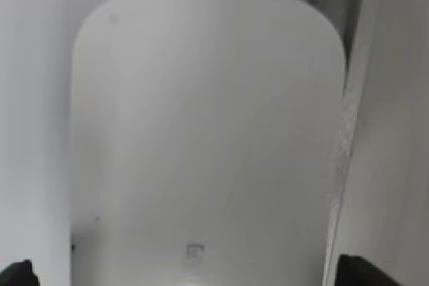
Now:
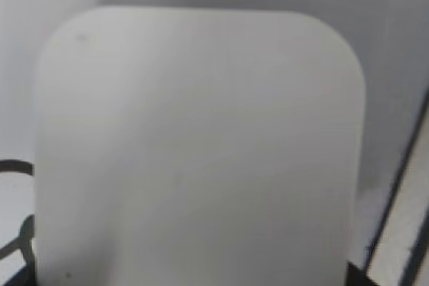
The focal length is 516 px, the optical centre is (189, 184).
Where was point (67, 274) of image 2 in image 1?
moved
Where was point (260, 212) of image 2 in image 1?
out of view
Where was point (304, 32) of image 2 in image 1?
moved
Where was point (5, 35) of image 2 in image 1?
out of view
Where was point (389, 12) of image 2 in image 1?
out of view
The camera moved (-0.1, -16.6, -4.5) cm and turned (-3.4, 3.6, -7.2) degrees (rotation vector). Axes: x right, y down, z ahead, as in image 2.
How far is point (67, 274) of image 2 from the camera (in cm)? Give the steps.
Same point in image 1: it moved, so can't triangulate
Depth ~ 10.3 cm
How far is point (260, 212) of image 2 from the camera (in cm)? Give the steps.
Same point in image 1: out of view, so can't triangulate
Depth ~ 9.7 cm
